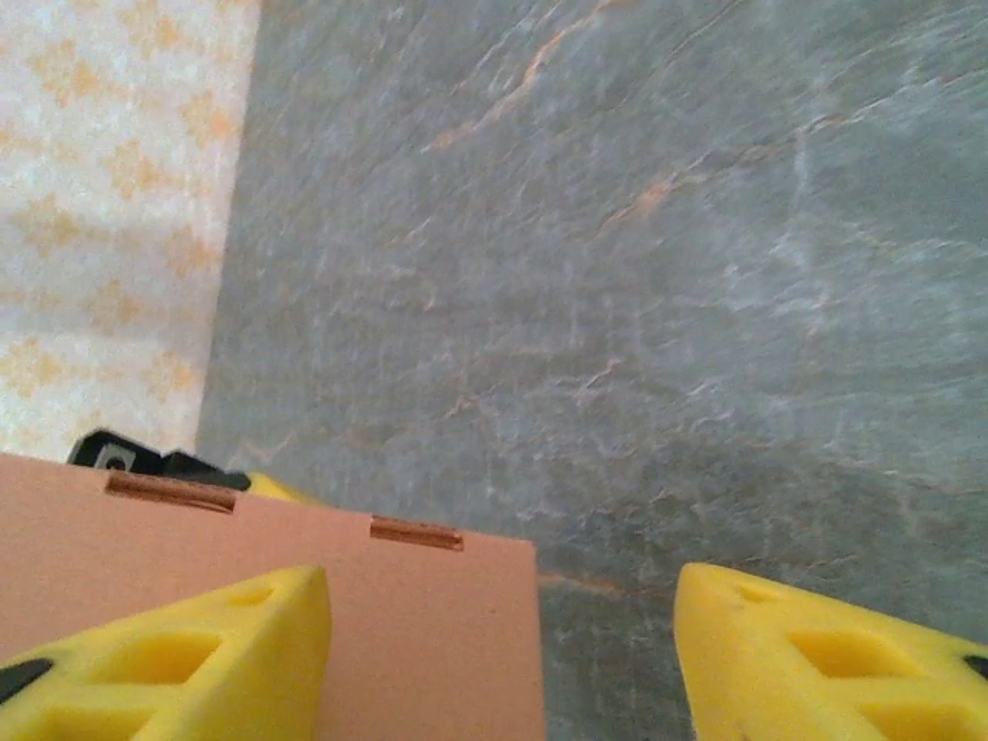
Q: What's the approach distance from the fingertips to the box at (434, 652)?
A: 0.8 cm.
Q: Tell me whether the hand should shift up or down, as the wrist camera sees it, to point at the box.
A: Down.
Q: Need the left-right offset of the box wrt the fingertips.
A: Left 1.3 cm.
